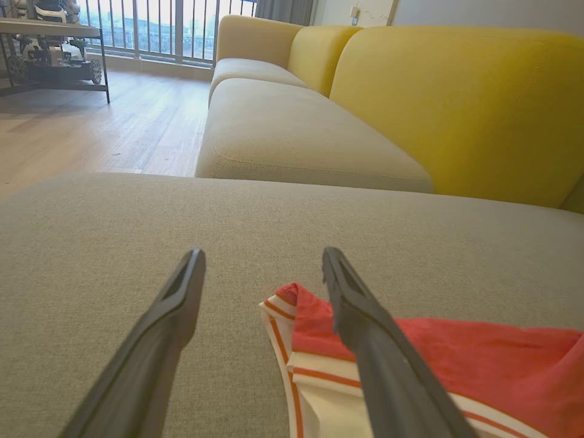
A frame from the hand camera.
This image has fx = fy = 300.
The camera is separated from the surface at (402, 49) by 41 in.
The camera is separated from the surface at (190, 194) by 15 in.
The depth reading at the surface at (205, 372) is 7 in.
